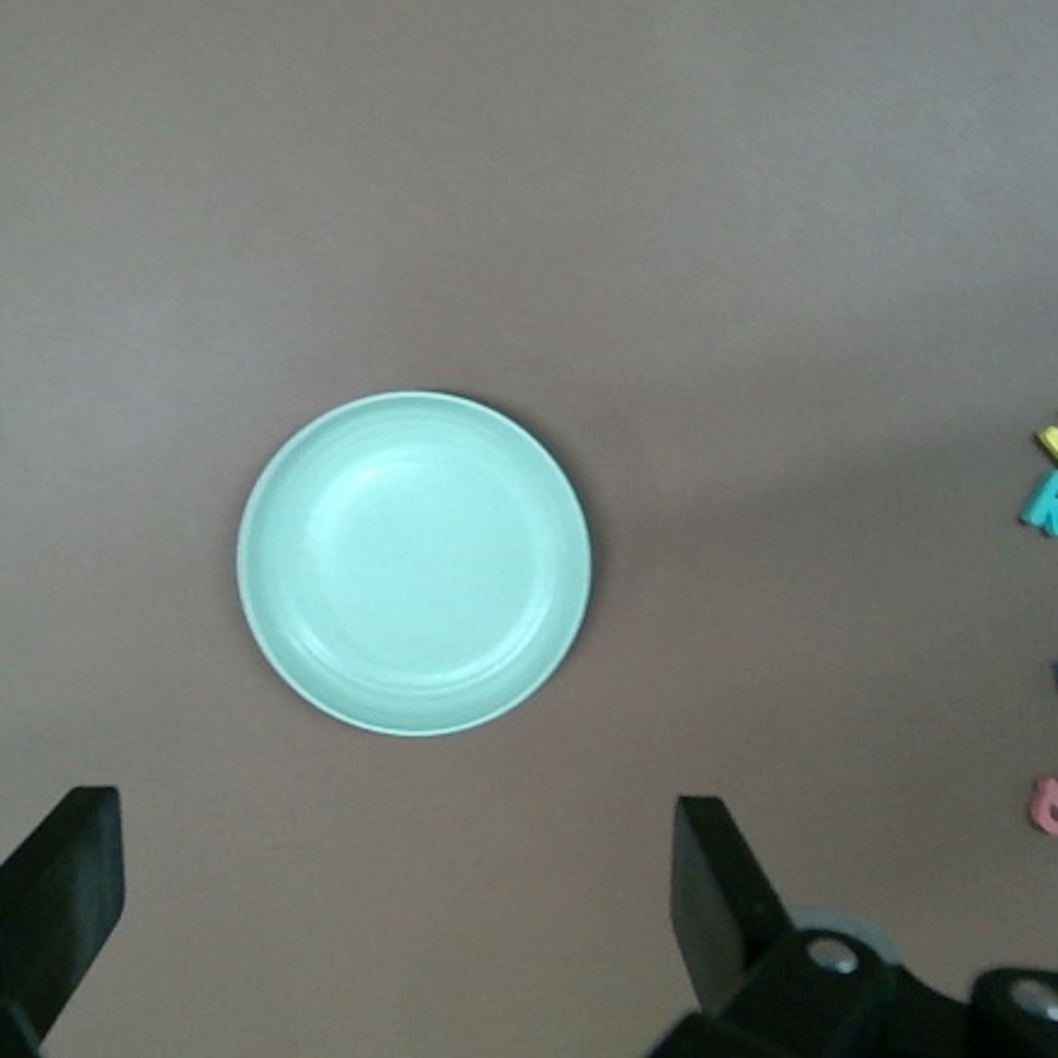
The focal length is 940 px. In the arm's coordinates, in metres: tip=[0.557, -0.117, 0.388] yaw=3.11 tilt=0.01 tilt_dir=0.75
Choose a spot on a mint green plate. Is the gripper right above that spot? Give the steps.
Mint green plate: at (415, 543)
Going straight down, the gripper lands at: (445, 531)
Offset right in the image ≈ -0.018 m
Offset up in the image ≈ -0.007 m
Image right, in the arm's axes = (cos(yaw), sin(yaw)) = (cos(3.11), sin(3.11)) = (-1.000, 0.032)
Image up, in the arm's axes = (-sin(yaw), cos(yaw)) = (-0.032, -1.000)
Move = offset right * image right + offset up * image up = -0.018 * (-1.000, 0.032) + (-0.007) * (-0.032, -1.000) = (0.018, 0.006) m
Goal = tip + move = (0.557, -0.117) + (0.018, 0.006) = (0.575, -0.111) m
Length of the move = sqrt(0.018^2 + 0.006^2) = 0.019 m
Lined up (within 0.02 m)? 0.019 < 0.02, so yes
